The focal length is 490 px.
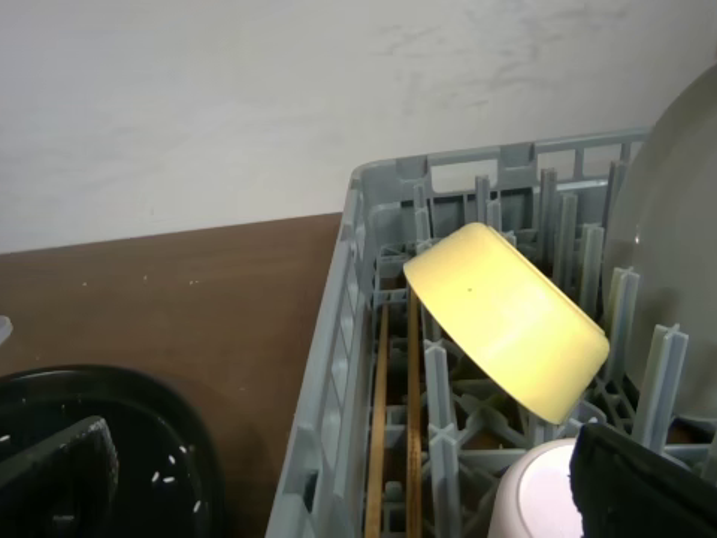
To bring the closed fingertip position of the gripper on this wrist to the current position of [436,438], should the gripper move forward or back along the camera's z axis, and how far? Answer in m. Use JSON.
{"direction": "forward", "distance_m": 0.098}

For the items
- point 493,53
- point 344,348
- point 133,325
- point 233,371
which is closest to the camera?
point 344,348

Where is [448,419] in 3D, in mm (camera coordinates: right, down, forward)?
(48, 79, 258)

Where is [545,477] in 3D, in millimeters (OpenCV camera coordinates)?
(58, 65, 153)

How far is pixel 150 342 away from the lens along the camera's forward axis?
1.460 feet

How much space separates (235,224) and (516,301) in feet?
1.607

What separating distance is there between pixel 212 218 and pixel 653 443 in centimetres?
54.7

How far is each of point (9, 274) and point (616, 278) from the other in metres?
0.705

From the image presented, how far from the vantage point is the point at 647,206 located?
0.328 m

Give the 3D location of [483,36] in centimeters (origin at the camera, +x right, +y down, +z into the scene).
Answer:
(13.5, -25.3, 52.9)

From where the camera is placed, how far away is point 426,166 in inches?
18.39

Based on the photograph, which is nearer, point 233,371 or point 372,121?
point 233,371

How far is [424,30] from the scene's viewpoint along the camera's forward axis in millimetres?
529

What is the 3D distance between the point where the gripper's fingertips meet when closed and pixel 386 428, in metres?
0.212

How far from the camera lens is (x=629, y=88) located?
54.7 centimetres

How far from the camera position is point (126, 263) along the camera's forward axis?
0.599m

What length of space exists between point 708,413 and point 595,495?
211mm

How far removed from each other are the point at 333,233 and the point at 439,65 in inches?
8.88

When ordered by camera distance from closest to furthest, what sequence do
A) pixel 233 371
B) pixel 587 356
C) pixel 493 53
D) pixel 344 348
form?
1. pixel 587 356
2. pixel 344 348
3. pixel 233 371
4. pixel 493 53

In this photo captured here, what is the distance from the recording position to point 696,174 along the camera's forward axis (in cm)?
29.8

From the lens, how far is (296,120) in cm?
58.0

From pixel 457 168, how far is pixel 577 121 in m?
0.200

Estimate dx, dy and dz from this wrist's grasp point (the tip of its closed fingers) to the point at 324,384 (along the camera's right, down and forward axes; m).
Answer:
(-0.012, 0.018, 0.126)

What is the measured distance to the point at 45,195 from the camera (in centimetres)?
64.0

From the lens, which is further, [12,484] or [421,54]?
[421,54]

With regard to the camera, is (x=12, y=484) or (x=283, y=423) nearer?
(x=12, y=484)

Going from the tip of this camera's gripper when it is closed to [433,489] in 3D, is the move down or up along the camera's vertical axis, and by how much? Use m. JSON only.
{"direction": "down", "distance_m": 0.058}
